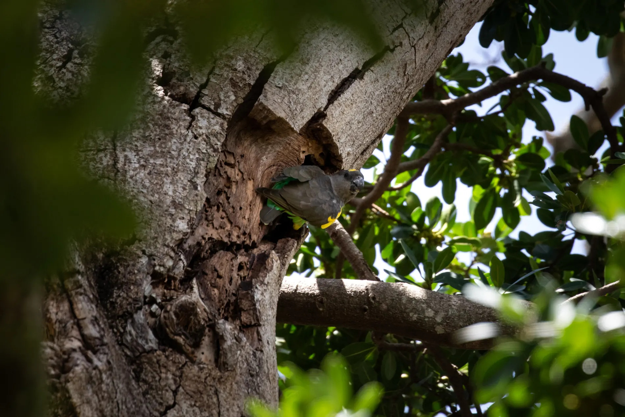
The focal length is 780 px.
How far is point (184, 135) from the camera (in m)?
1.166
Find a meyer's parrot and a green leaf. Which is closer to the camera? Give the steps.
Meyer's parrot: at (310, 195), depth ≈ 149.5 cm
Green leaf: at (485, 209), depth ≈ 207.3 cm
Depths: 149.5 < 207.3
Answer: meyer's parrot
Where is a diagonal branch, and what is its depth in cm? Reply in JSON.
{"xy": [384, 307], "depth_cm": 142.4}
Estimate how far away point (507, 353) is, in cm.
86.4
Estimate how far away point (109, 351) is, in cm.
100.4
